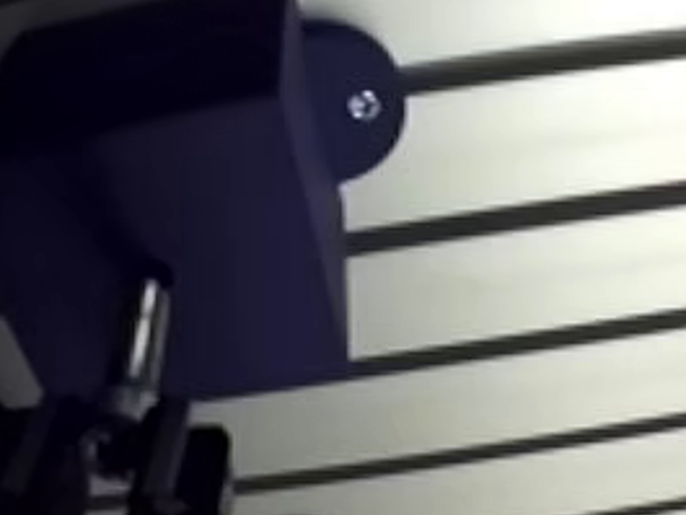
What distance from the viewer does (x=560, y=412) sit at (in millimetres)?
340

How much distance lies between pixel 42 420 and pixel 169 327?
0.06 metres

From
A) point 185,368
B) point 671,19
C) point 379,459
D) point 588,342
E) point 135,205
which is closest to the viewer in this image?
point 135,205

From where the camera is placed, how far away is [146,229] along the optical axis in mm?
205

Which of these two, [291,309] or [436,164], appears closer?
[291,309]

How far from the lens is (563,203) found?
0.29 m

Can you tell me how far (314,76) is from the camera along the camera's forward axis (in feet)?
0.81

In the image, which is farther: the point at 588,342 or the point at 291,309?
the point at 588,342

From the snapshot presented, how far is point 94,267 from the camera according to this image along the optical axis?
21.0 centimetres

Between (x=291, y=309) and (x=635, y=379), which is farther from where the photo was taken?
(x=635, y=379)

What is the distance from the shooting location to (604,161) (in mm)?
280

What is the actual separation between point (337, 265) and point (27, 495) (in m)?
0.12

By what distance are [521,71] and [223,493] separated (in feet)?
0.52

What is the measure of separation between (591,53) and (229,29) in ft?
0.34

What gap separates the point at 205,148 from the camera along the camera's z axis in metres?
0.19

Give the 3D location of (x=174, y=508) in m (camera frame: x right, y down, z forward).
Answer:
(-0.023, 0.035, 0.133)

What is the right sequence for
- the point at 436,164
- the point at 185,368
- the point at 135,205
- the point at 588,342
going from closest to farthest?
1. the point at 135,205
2. the point at 185,368
3. the point at 436,164
4. the point at 588,342

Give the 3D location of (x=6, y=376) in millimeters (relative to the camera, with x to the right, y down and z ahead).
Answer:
(-116, 40, 327)

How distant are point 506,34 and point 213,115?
9.8 cm

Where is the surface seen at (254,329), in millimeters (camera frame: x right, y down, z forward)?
(-20, 16, 222)

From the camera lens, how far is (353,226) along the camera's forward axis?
0.958 feet

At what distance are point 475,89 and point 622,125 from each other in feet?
0.15

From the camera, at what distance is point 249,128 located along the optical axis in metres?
0.19
